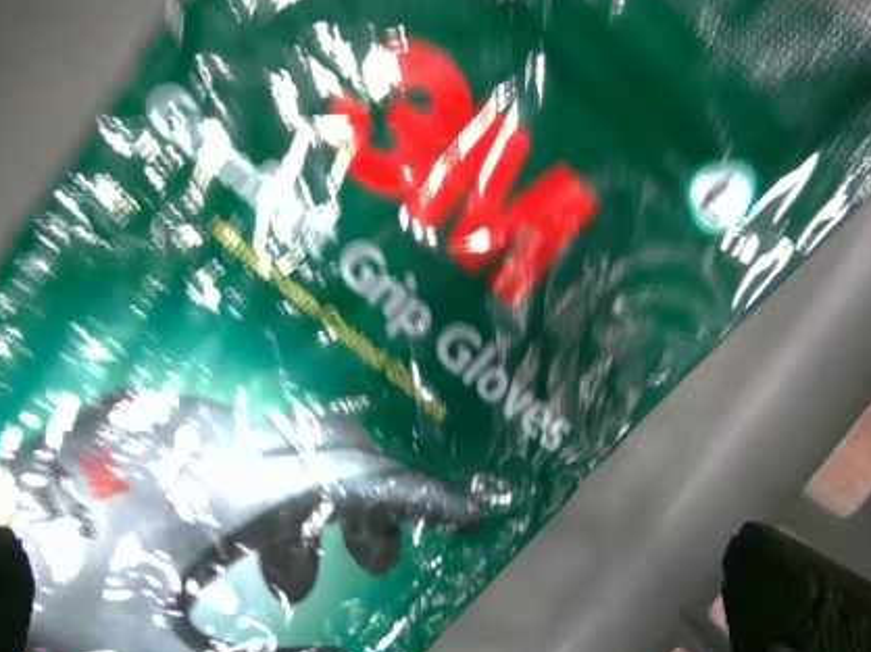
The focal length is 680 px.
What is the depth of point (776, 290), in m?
0.153
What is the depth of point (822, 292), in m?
0.152
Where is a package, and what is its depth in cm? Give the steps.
Pixel: (459, 173)
Edge pixels: (130, 84), (560, 506)
Apparent size = √((560 − 130)² + (506 − 84)²) = 602 px
Physical size ≈ 13.2 cm
Depth = focal length × physical size / apparent size = 680 × 13.2 / 602 = 14.9 cm
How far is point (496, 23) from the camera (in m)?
0.135
